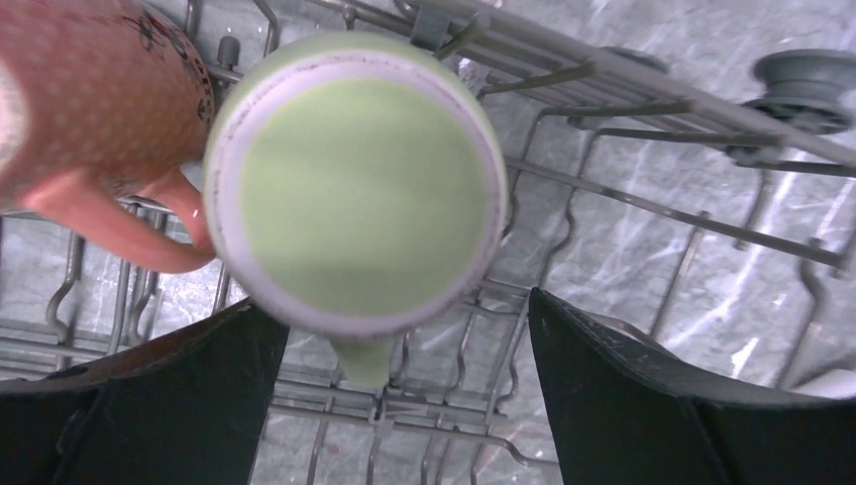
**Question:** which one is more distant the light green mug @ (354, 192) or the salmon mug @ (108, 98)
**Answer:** salmon mug

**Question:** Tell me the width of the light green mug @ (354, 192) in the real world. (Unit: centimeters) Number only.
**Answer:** 6

